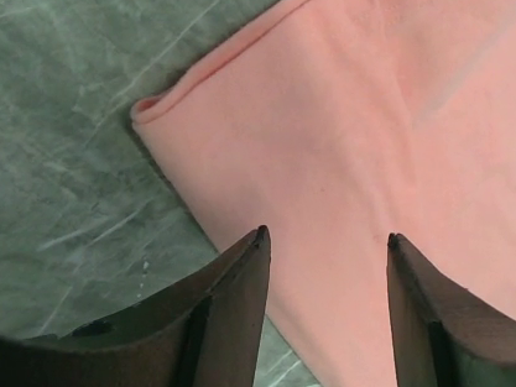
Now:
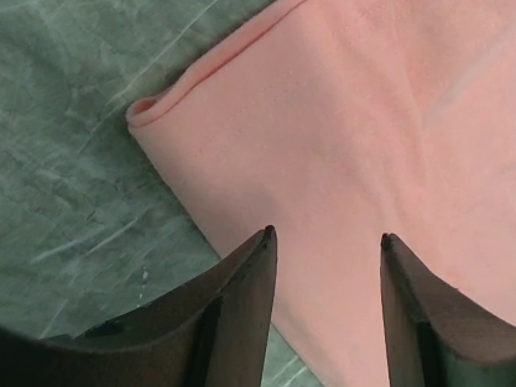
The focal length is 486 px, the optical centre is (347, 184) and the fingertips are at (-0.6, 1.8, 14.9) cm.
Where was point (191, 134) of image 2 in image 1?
[190, 132]
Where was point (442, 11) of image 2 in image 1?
[429, 18]
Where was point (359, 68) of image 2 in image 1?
[350, 72]
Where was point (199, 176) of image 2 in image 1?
[198, 172]
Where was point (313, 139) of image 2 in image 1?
[307, 138]
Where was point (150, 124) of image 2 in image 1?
[152, 121]
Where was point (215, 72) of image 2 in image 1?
[214, 73]
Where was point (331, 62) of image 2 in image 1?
[323, 66]
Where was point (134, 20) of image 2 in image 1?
[137, 22]
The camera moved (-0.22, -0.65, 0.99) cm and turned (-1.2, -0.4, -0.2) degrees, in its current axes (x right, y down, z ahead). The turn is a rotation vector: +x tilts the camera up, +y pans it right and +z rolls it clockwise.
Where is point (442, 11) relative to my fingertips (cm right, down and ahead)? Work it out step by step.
Match in image 1: (429, 18)
Lens distortion: small
Corrected for the turn = (429, 18) rotated by (1.2, 0.4, 0.2) degrees = (434, 7)
Disparity in x = 434 − 442 = -8 px, too small to triangulate
Depth by eye ≈ 21.9 cm
Right of the camera = (x − centre x) × depth ÷ focal length = (442 − 347) × 21.9 ÷ 486 = 4.3 cm
Down from the camera = (y − centre y) × depth ÷ focal length = (11 − 184) × 21.9 ÷ 486 = -7.8 cm
Offset = (right, down, depth) − fingertips = (4.3, -7.8, 21.9) − (-0.6, 1.8, 14.9) = (4.9, -9.6, 7.0) cm
If I closed now, would that point be between the fingertips? no
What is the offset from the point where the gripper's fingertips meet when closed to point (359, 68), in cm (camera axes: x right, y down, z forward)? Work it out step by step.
Match in image 1: (350, 72)
Lens distortion: small
Corrected for the turn = (350, 72) rotated by (1.2, 0.4, 0.2) degrees = (354, 61)
Disparity in y = 61 − 68 = -7 px, too small to triangulate
Depth by eye ≈ 21.0 cm
Right of the camera = (x − centre x) × depth ÷ focal length = (359 − 347) × 21.0 ÷ 486 = 0.5 cm
Down from the camera = (y − centre y) × depth ÷ focal length = (68 − 184) × 21.0 ÷ 486 = -5.0 cm
Offset = (right, down, depth) − fingertips = (0.5, -5.0, 21.0) − (-0.6, 1.8, 14.9) = (1.1, -6.8, 6.1) cm
If I closed now, would that point be between the fingertips? no
